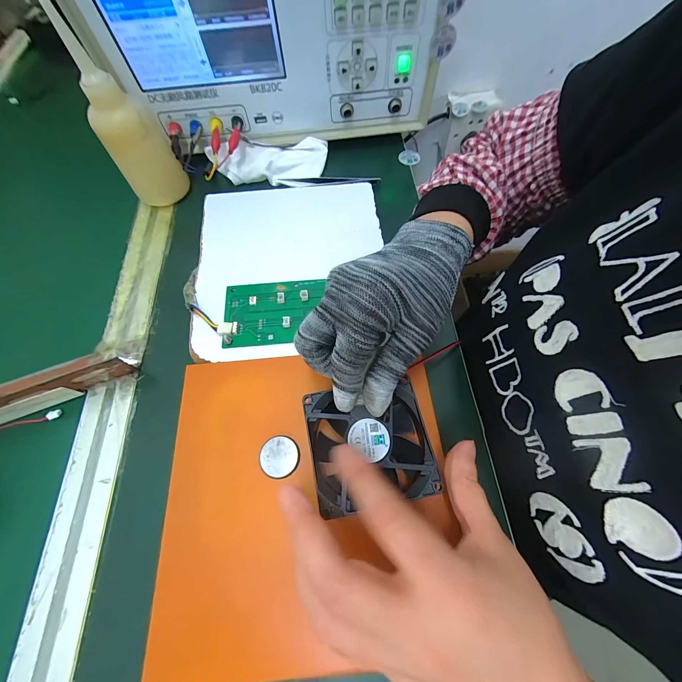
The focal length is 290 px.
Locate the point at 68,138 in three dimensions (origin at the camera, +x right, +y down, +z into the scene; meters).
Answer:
(-0.508, -0.377, 0.549)

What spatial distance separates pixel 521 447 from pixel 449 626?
114mm

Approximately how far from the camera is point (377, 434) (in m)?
0.20

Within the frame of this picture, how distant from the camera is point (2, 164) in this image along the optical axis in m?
0.51

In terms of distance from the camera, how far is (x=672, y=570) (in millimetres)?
131

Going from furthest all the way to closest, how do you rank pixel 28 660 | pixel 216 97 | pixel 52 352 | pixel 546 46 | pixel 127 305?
1. pixel 52 352
2. pixel 546 46
3. pixel 216 97
4. pixel 127 305
5. pixel 28 660

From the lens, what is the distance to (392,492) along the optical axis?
5.63 inches

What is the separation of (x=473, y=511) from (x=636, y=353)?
0.390 ft

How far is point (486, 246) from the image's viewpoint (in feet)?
0.88

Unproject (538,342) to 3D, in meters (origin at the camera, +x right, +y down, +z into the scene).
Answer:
(0.125, 0.001, 0.186)

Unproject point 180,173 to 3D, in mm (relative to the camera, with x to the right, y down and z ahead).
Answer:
(-189, -197, 347)

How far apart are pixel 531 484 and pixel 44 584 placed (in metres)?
0.34

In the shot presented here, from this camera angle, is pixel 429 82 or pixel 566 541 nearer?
pixel 566 541

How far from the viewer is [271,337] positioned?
0.27m

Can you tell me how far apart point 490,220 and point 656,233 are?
0.12 metres

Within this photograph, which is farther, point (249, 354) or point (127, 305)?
point (127, 305)

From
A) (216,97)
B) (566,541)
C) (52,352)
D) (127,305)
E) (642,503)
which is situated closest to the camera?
(642,503)

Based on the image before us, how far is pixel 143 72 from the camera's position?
1.013 ft

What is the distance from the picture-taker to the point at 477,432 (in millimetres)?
239

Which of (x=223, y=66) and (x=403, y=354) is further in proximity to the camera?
(x=223, y=66)

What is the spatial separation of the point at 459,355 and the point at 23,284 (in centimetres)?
77.8

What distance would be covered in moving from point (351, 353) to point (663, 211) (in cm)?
17.0

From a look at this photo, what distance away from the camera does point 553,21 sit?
41.1 centimetres
